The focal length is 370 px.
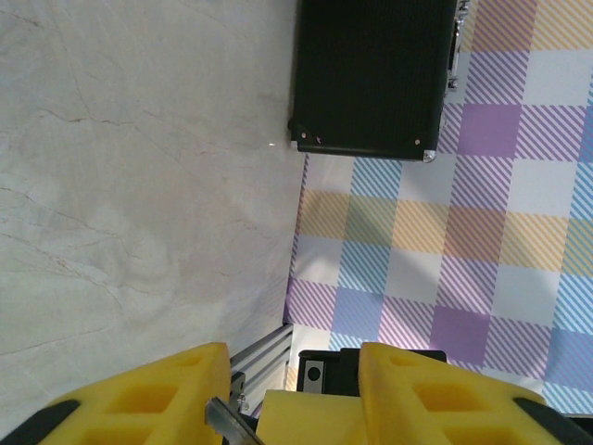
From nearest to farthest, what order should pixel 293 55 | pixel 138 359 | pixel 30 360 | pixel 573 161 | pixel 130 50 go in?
pixel 30 360 → pixel 130 50 → pixel 138 359 → pixel 293 55 → pixel 573 161

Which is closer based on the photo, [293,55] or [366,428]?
[366,428]

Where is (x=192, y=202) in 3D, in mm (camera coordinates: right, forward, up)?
(-96, 354, 21)

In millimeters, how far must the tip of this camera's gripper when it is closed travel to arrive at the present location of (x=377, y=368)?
24

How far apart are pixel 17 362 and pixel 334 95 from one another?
1.491 feet

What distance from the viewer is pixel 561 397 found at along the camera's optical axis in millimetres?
569

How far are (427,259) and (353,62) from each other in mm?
353

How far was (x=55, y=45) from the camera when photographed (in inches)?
8.20

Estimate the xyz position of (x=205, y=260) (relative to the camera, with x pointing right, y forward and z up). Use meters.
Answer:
(-0.092, 0.390, -0.039)

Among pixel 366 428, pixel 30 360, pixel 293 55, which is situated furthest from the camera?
pixel 293 55

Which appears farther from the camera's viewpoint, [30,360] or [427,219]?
[427,219]

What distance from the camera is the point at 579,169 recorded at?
56.4 centimetres

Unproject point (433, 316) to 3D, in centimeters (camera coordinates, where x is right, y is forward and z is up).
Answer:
(24.9, 63.5, -16.3)

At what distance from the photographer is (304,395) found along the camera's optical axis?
10.0 cm

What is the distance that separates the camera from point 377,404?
0.078 m

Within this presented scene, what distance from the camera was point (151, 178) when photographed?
29.7cm

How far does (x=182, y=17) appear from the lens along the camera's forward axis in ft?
0.998

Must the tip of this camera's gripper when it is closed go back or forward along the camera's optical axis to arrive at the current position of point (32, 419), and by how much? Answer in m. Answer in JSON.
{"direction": "back", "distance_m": 0.035}

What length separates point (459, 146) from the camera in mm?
624

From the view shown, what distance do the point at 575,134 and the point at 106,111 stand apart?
2.166 ft

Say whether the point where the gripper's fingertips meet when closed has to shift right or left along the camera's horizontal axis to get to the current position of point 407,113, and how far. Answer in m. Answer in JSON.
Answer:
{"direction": "right", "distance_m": 0.152}

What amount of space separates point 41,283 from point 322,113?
408 mm

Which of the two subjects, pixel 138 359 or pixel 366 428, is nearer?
pixel 366 428

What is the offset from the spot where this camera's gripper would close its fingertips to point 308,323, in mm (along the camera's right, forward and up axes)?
(32, 621, -160)

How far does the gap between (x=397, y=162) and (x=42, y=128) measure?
0.565 meters

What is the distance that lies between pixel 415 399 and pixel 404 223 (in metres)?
0.618

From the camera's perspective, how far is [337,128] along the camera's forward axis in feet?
1.687
